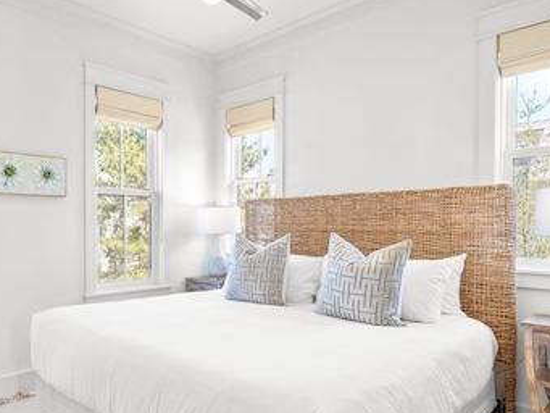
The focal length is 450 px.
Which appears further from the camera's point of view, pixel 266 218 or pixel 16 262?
pixel 266 218

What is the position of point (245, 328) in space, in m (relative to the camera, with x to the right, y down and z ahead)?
(-0.15, 0.61, 2.22)

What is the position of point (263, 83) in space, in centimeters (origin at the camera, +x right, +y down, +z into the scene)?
(-14, -114, 437)

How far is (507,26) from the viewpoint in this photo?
10.4 ft

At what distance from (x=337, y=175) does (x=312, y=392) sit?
264 cm

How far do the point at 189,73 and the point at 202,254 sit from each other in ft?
6.02

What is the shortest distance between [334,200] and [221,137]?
5.28ft

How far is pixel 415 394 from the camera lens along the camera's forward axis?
1.73m

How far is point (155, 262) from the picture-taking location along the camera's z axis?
13.9 ft

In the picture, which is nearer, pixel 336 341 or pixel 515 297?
pixel 336 341

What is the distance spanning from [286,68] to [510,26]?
1.73 metres

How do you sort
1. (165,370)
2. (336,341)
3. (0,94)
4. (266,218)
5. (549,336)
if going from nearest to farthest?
1. (165,370)
2. (336,341)
3. (549,336)
4. (0,94)
5. (266,218)

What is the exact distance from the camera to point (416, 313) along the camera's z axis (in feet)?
8.59

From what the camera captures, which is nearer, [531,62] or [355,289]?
[355,289]

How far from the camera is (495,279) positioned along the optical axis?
2959 mm

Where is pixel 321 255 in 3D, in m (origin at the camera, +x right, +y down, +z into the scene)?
(0.34, 0.40, 3.70)

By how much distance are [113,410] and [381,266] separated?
1.54 meters

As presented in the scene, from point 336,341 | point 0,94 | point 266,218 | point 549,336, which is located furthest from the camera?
point 266,218

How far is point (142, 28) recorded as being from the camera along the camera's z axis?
3.97 metres

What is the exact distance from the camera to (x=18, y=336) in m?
3.06

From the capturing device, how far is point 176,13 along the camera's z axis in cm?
376

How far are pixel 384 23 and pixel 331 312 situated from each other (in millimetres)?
2258

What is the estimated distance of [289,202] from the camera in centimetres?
400
